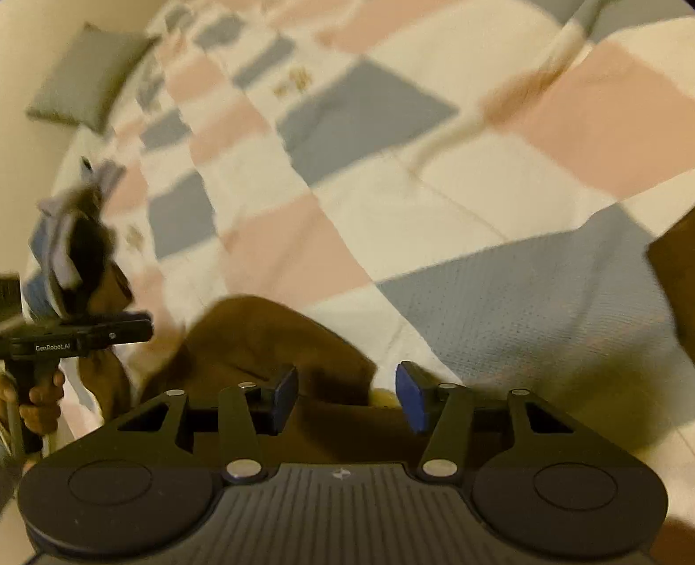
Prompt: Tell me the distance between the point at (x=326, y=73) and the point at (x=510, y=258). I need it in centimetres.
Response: Roughly 26.9 cm in a straight line.

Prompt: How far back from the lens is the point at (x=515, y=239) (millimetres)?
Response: Looks like 148 mm.

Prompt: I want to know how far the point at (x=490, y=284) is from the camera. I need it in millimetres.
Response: Somewhere near 150 mm.

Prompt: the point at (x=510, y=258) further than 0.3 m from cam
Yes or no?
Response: No.

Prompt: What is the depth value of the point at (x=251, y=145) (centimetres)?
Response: Roughly 35.1 cm from the viewpoint.

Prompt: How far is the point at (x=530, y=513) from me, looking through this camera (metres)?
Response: Around 0.039 m.

